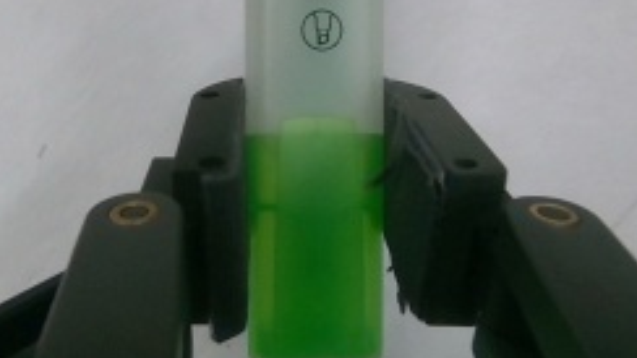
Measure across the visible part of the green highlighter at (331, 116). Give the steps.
Real span ≈ 2.2 cm
Endpoints: (246, 116), (382, 116)
Apparent span = 382 - 246 = 136 px
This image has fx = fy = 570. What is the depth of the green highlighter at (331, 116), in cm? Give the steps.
Depth = focal length × real span / apparent span = 570 × 2.2 / 136 = 9.2 cm
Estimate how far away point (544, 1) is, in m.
0.16
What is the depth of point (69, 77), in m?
0.16
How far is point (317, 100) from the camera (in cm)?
8.9
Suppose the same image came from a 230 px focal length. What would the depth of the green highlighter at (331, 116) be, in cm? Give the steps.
Depth = focal length × real span / apparent span = 230 × 2.2 / 136 = 3.7 cm
